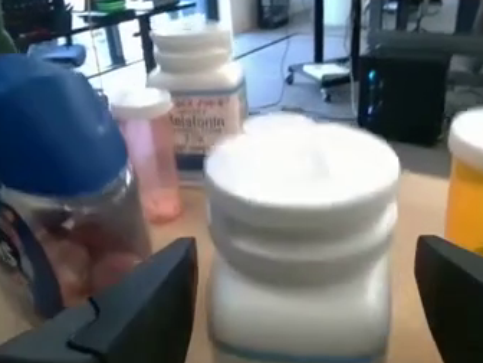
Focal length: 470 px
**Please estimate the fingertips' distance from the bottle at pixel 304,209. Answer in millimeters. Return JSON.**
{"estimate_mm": 44}

